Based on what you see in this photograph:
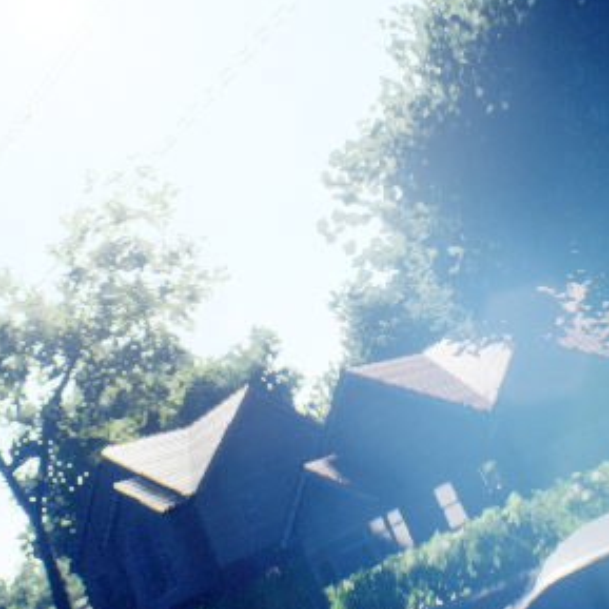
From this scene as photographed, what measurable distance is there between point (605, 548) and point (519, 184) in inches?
212

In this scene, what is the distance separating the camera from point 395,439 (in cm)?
2466

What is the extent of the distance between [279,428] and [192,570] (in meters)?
8.68

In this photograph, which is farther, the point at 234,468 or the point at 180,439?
the point at 180,439

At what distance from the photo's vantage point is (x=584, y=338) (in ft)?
65.7

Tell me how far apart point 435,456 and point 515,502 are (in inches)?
461

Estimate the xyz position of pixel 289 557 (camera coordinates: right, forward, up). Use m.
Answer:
(-0.37, 33.75, -12.04)

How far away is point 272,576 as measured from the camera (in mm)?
28920

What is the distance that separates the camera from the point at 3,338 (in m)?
25.6

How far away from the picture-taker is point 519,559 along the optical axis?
11098mm

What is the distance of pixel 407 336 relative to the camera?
63717 mm

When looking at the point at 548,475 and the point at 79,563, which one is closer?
the point at 548,475

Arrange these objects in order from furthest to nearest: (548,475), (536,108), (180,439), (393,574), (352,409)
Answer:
(180,439) > (352,409) > (548,475) > (393,574) > (536,108)

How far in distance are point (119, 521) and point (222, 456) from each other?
17.5ft

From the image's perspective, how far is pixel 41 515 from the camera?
24.4m

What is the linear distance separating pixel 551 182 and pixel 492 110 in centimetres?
151

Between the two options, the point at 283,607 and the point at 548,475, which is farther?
the point at 283,607

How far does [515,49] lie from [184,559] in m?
27.4

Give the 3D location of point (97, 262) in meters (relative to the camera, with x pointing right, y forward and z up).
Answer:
(-7.27, 26.67, 1.65)

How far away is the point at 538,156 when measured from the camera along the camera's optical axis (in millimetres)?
8672

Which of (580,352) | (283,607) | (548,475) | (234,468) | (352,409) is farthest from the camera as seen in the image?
(234,468)

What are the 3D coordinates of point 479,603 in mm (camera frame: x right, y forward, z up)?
(3037, 11367, -5063)

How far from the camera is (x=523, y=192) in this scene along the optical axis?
934cm
